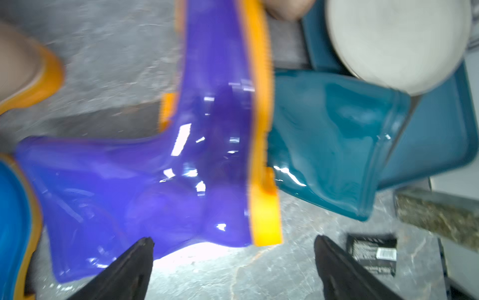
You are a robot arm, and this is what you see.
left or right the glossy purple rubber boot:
Left
